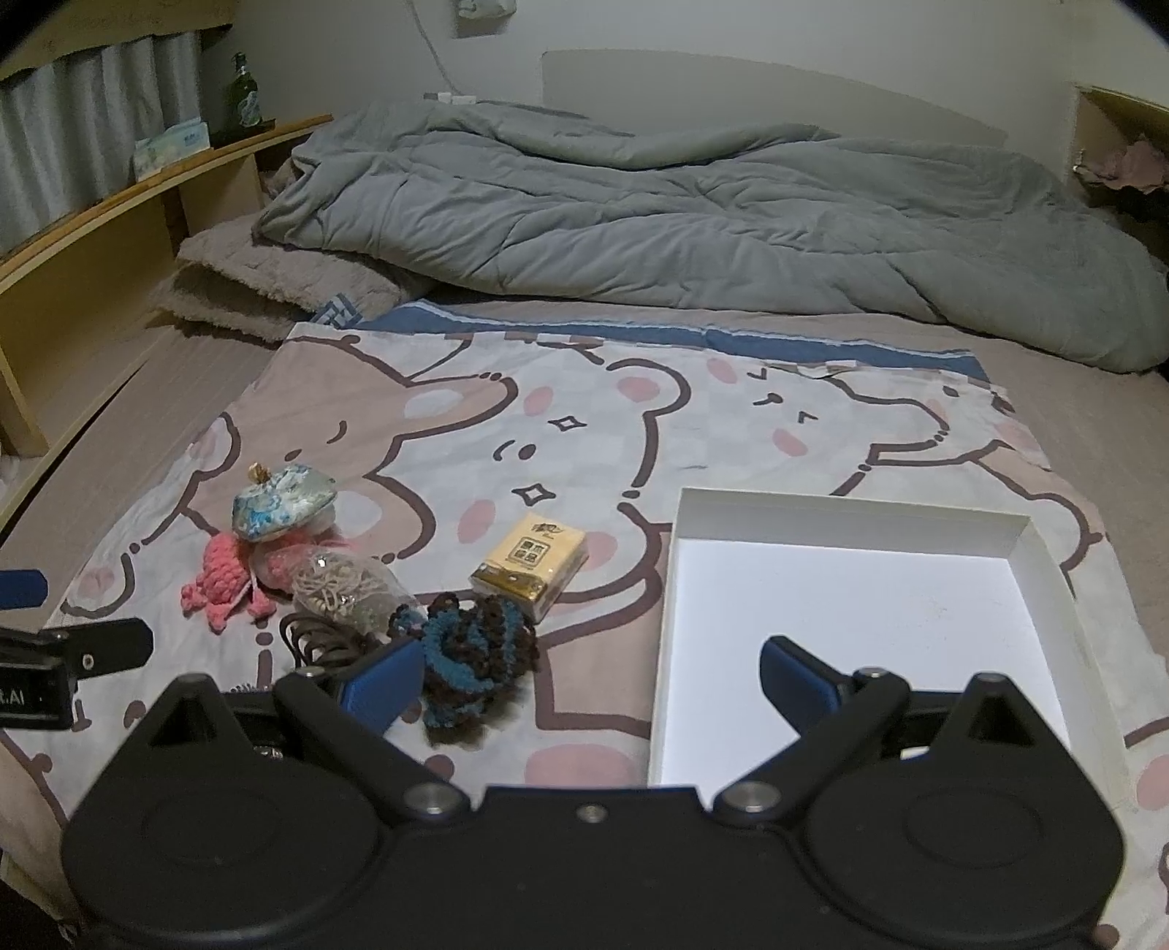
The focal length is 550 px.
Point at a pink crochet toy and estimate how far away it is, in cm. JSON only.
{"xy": [218, 571], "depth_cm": 35.0}
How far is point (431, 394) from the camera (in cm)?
56.8
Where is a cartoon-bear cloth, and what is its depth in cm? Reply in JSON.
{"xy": [584, 410], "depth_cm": 53.7}
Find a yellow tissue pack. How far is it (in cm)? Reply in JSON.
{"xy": [530, 565], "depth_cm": 36.8}
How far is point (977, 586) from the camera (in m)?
0.363
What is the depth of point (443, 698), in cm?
28.6
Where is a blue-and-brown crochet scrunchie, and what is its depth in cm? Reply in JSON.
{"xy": [476, 650], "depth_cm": 30.0}
